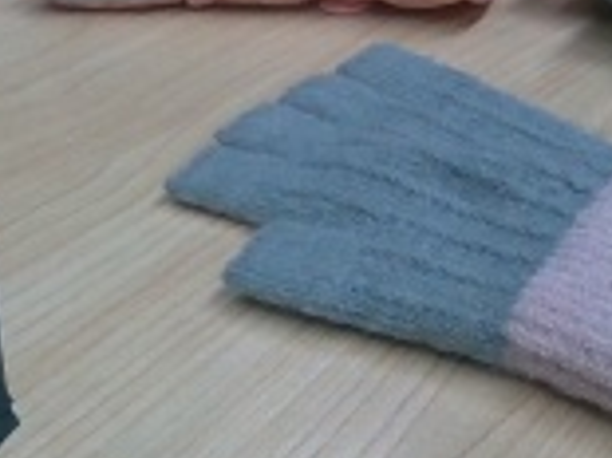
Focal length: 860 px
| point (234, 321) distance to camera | 19.1 cm |
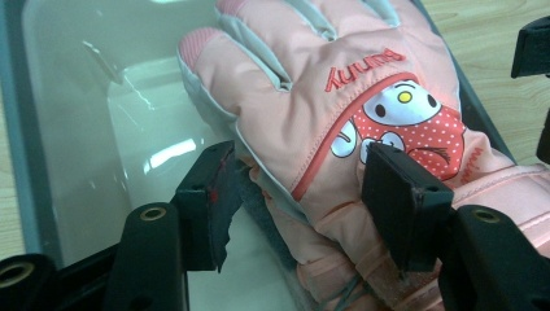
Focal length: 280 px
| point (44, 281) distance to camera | 5.2 cm |
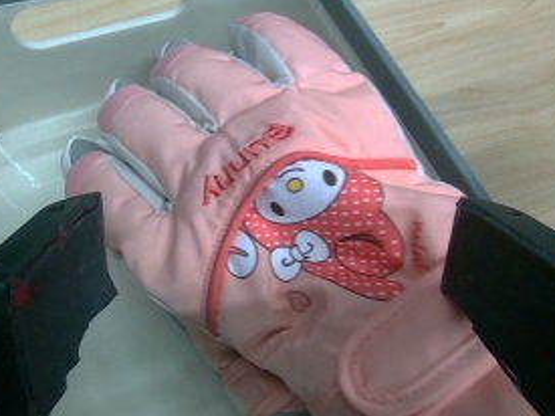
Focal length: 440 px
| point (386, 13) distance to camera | 33.1 cm |
